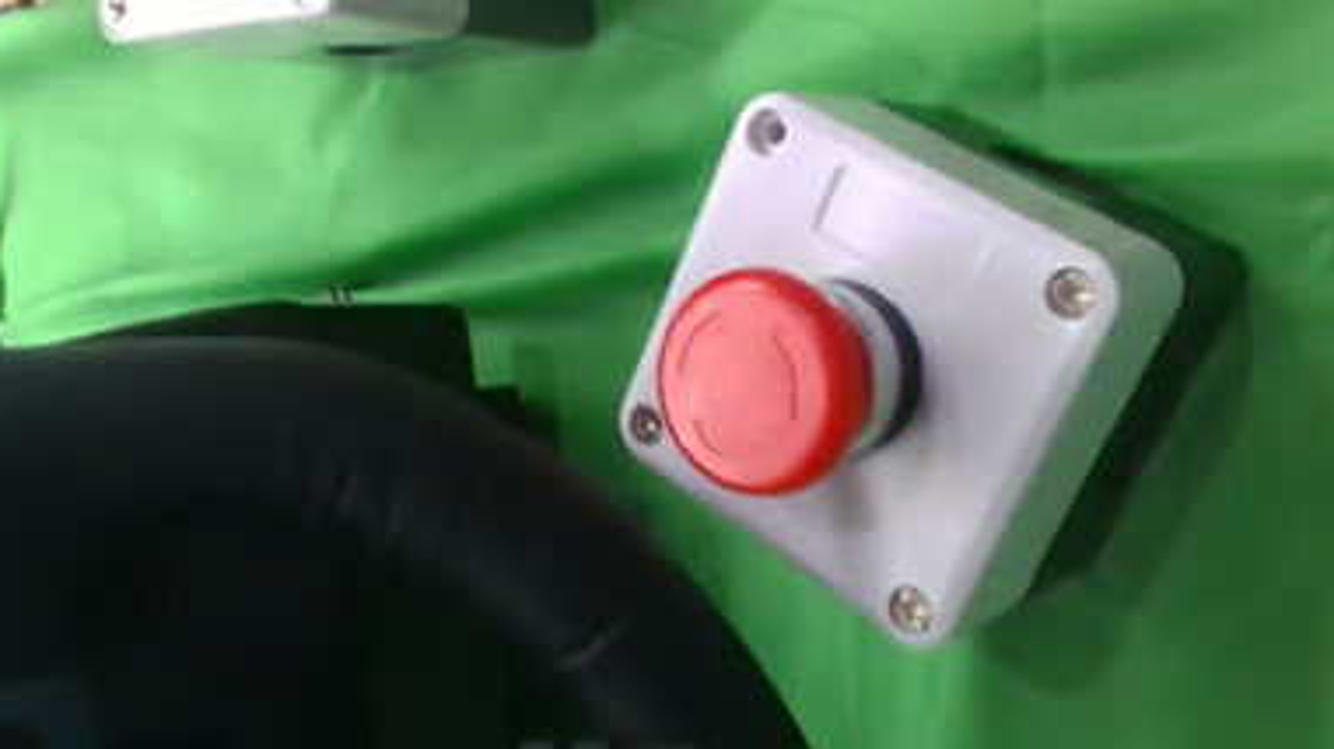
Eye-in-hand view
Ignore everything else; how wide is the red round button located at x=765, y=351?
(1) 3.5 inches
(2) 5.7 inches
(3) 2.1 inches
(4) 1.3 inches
(4) 1.3 inches

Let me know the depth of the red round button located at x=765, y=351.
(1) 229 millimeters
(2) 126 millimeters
(1) 229 millimeters

